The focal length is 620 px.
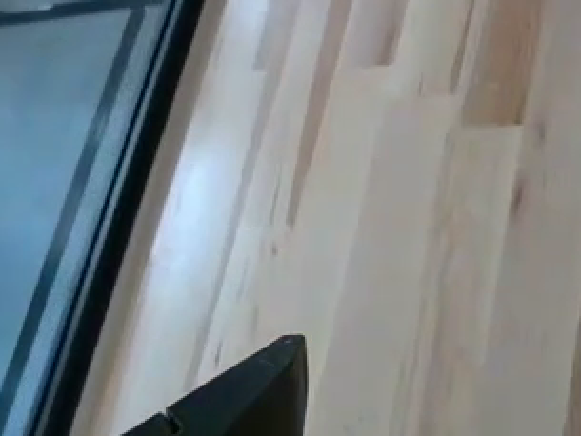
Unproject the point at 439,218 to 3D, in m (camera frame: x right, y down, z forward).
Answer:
(0.084, 0.000, 0.339)

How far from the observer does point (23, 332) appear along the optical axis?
200.7 centimetres

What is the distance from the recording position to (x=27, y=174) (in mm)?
2313

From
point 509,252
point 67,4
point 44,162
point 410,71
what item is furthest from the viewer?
point 67,4

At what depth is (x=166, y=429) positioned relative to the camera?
0.244 ft

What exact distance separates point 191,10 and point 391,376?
1.134 ft

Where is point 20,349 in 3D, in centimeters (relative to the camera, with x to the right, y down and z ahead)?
(-80.5, 40.2, 198.7)

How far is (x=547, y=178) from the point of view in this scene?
31.1cm

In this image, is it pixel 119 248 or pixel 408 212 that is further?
pixel 119 248

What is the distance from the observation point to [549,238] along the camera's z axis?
0.299 meters

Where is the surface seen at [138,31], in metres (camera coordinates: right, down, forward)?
(-0.506, -0.634, 2.280)

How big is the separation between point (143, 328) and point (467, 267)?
0.753 feet

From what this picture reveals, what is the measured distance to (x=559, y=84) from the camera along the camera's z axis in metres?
0.327

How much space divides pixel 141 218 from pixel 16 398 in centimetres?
167.7

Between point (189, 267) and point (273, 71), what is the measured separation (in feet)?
0.494

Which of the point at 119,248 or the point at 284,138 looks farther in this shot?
the point at 119,248

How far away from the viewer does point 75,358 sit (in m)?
0.446

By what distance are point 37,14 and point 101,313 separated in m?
2.558

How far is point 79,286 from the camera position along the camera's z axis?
18.14 inches

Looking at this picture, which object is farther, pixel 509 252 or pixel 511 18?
pixel 511 18

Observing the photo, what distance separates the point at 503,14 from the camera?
1.196ft

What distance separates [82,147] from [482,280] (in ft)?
6.744

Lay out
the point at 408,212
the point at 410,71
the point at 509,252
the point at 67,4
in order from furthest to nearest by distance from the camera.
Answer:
the point at 67,4 → the point at 410,71 → the point at 408,212 → the point at 509,252
